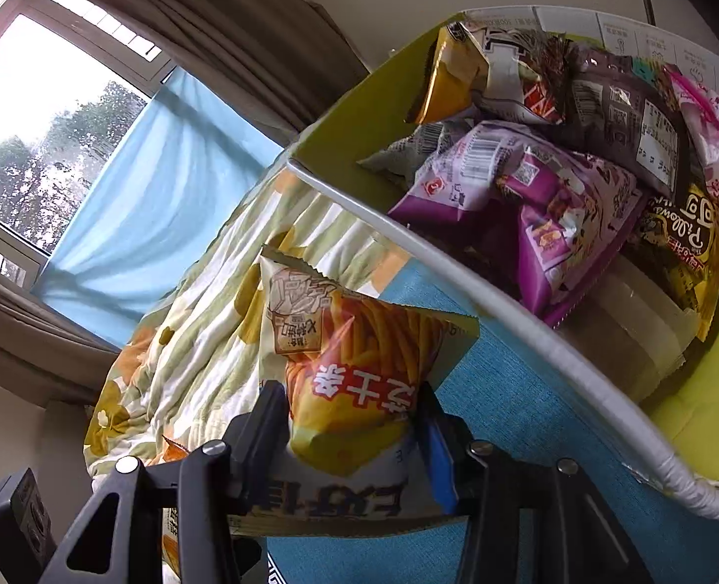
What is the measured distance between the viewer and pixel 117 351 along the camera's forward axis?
3.611ft

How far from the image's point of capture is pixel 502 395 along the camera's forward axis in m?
0.187

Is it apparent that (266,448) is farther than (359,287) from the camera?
No

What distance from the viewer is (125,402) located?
2.685 feet

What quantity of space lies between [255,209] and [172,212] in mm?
602

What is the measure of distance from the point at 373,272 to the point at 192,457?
0.485m

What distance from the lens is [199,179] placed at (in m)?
1.183

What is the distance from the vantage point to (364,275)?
54.4 cm

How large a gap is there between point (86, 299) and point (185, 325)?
0.796m

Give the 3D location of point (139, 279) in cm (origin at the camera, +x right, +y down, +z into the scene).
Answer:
(-104.6, -7.9, 117.6)

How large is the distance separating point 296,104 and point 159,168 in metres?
0.670

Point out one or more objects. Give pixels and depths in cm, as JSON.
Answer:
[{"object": "green cardboard box", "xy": [344, 117], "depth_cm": 23.7}]

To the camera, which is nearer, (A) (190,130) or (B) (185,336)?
(B) (185,336)

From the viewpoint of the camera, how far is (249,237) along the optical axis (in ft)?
2.774

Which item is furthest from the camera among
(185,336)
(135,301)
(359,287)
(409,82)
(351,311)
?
(135,301)

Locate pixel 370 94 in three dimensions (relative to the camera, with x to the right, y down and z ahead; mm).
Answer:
(12, -183, 239)

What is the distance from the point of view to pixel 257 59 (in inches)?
37.43

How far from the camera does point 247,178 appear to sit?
1.322 m
